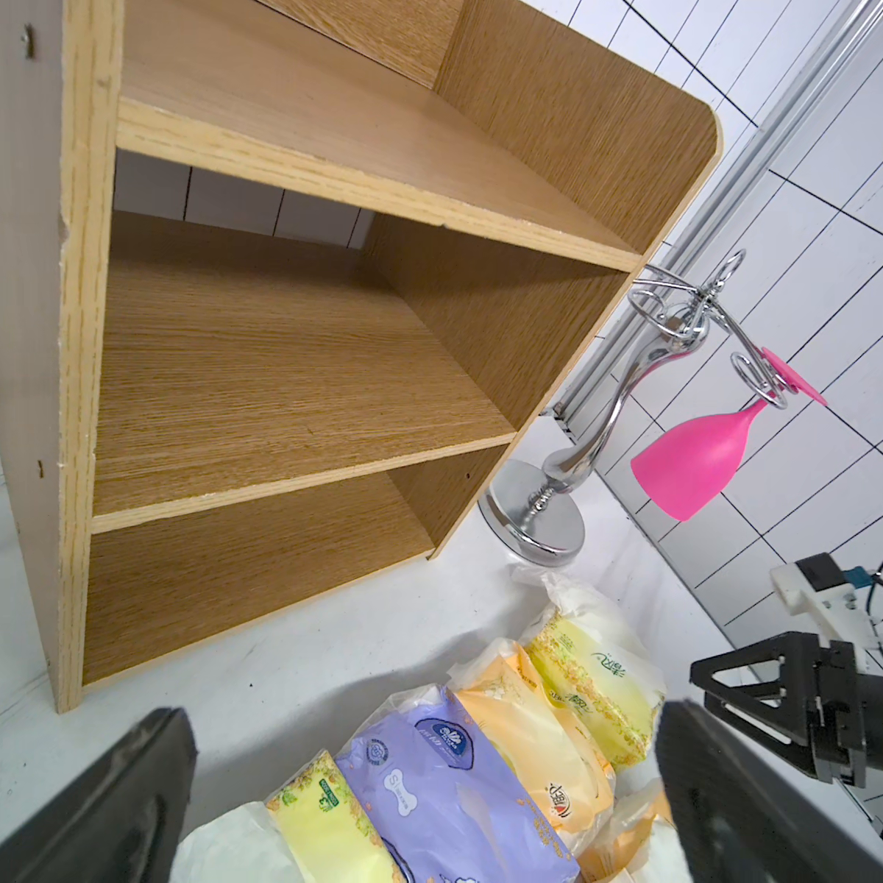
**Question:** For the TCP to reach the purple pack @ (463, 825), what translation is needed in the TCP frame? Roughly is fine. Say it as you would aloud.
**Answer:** right by three centimetres, down by twenty-three centimetres, forward by ten centimetres

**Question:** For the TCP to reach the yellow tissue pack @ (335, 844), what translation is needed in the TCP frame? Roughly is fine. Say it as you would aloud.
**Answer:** left by four centimetres, down by twenty-one centimetres, forward by eight centimetres

